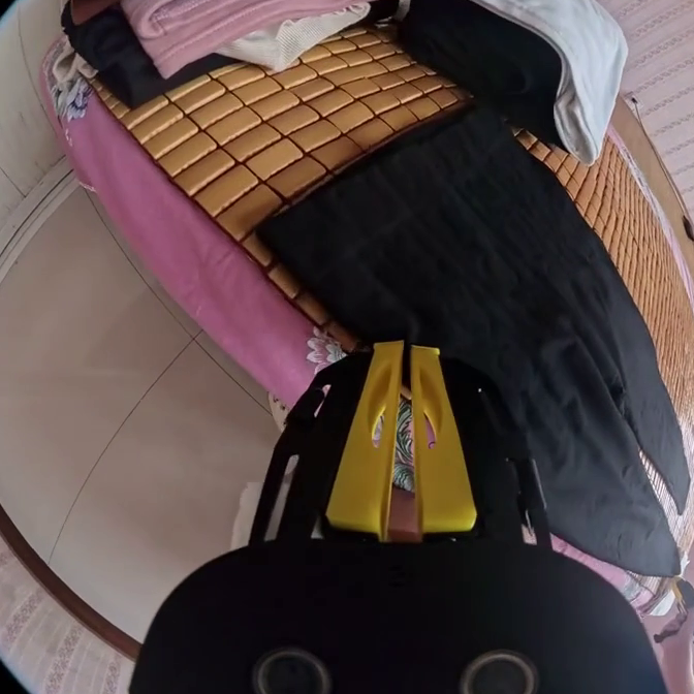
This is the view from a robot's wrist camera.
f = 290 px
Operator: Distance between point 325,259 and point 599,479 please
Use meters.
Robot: ~0.374 m
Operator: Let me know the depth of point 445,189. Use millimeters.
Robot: ~212 mm
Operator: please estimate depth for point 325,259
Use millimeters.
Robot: ~181 mm
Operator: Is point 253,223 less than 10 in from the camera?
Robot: yes
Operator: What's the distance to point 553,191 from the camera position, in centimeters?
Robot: ~25.5 cm
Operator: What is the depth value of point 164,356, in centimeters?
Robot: ~67.2 cm
